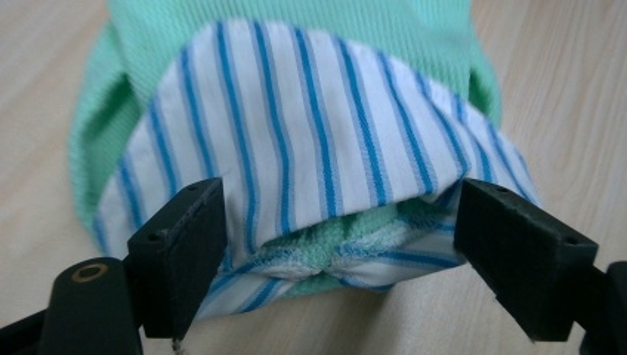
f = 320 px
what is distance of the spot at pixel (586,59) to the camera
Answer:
That's 16 centimeters.
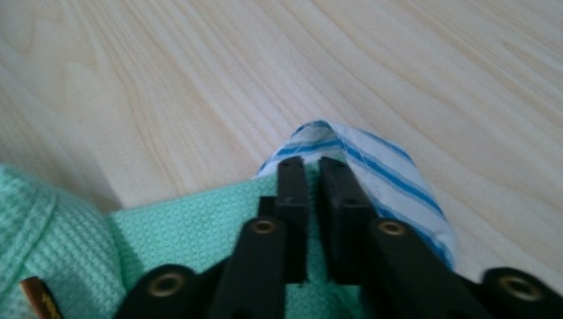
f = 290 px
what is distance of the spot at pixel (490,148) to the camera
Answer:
That's 12 centimeters.
